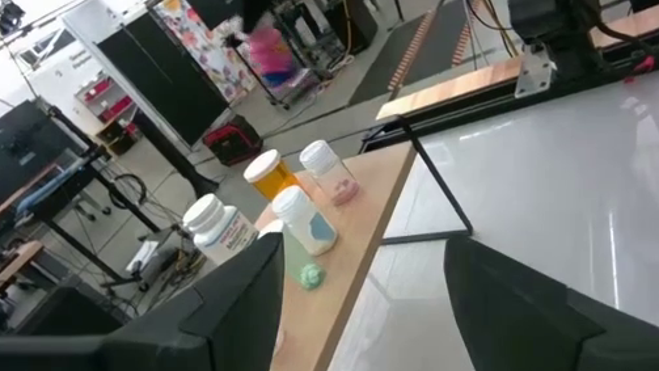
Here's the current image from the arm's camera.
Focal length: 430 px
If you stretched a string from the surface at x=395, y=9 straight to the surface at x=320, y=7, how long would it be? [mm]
It comes to 860 mm.
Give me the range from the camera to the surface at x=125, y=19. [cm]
The depth is 432.6 cm.
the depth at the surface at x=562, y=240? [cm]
Estimated at 42.3 cm.
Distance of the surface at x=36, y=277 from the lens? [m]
Maybe 2.872 m.
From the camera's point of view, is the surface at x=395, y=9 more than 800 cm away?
no
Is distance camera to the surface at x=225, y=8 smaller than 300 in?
yes
